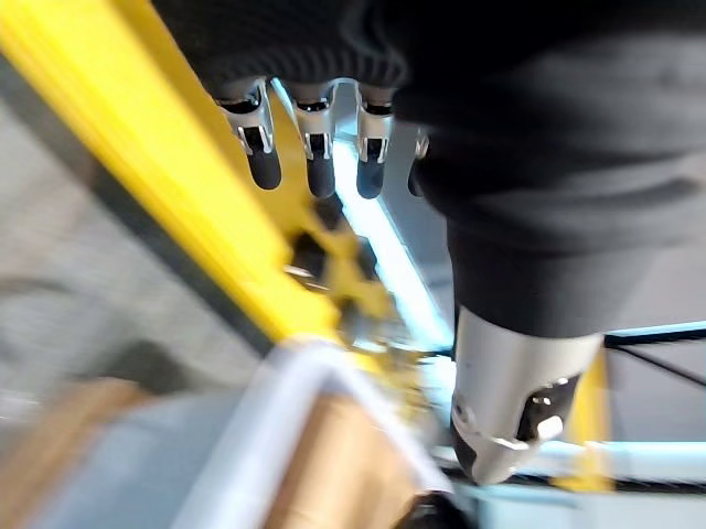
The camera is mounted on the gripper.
### From where this photo was taken, how far away is the surface at (509, 237)?
74 mm.

### Camera-to-surface at (122, 140) range?
403 mm.

### What's the range from the camera to the surface at (370, 390)?
300 mm.

### The surface at (110, 289) is how far from the camera?
544 mm.

### depth from camera for the surface at (482, 273)
89 mm.

